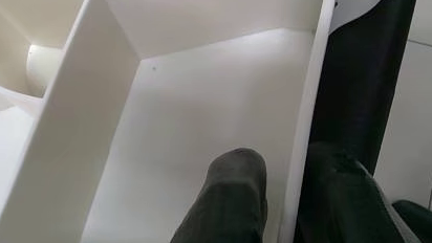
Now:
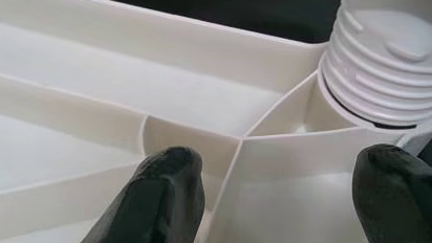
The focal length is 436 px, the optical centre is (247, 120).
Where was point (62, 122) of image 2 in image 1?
out of view
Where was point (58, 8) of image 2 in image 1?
out of view
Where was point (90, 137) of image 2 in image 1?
out of view
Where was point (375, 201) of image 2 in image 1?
on the gripper
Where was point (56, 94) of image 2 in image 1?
out of view
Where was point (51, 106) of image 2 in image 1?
out of view
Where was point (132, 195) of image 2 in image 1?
on the gripper
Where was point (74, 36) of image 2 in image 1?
out of view
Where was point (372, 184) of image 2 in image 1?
on the gripper
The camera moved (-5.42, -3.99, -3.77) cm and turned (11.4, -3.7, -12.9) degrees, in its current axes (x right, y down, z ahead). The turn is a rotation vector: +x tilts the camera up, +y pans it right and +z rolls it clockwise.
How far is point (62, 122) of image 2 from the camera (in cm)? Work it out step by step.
Match in image 1: out of view, so can't triangulate
Estimated depth ≈ 19.5 cm
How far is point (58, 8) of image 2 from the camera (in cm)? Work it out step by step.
Match in image 1: out of view, so can't triangulate
Estimated depth ≈ 23.4 cm
